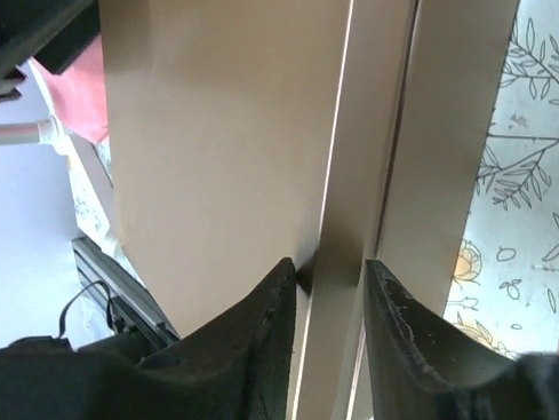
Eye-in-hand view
Which one's nearer, the point at (370, 148) or the point at (449, 361)? Answer: point at (449, 361)
Distance, the point at (314, 180) to the point at (438, 200)? In cm, please. Just the number. Answer: 5.0
Which is the more faraway one, the point at (202, 190) or the point at (314, 180)? Answer: point at (202, 190)
camera to the point at (38, 113) longer than camera to the point at (429, 272)? Write 1 for yes and 0 for no. Answer: 1
how far between the point at (449, 361) and the point at (429, 272)
In cm, please. Just the number. Answer: 11.4
How far does the camera sit from the point at (438, 200)? In cm, please. Just the number. Answer: 16.5
